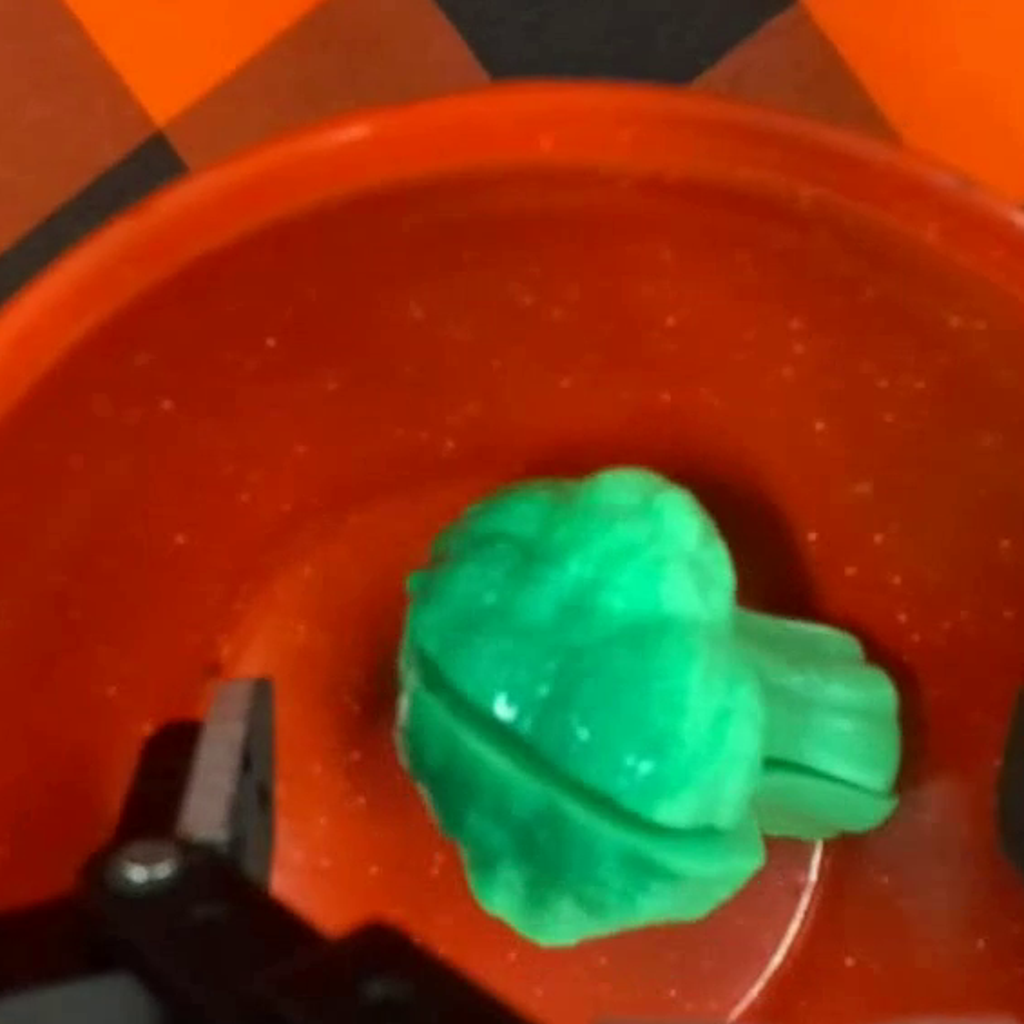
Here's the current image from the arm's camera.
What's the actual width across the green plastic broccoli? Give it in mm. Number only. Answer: 46
